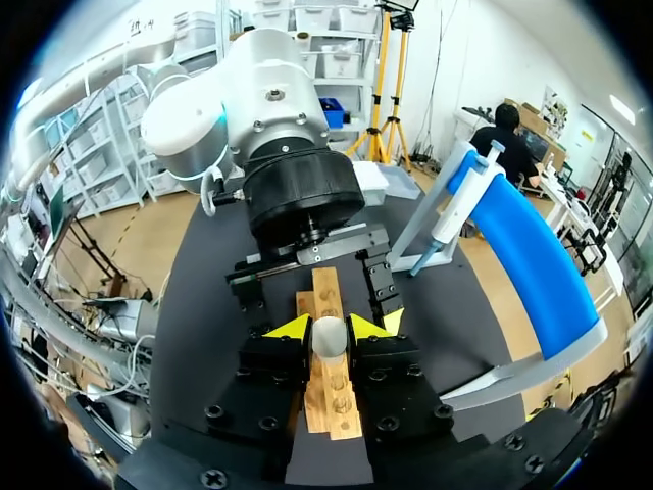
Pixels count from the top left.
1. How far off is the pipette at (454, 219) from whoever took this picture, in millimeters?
About 229 mm from the camera.
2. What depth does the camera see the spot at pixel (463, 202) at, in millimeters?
Around 212 mm.
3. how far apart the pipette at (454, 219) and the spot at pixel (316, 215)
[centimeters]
They're about 19.6 cm apart.
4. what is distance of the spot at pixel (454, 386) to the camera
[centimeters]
Around 25.1 cm.
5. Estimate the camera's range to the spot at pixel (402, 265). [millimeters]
Its depth is about 412 mm.
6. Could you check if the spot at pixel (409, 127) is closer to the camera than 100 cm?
No
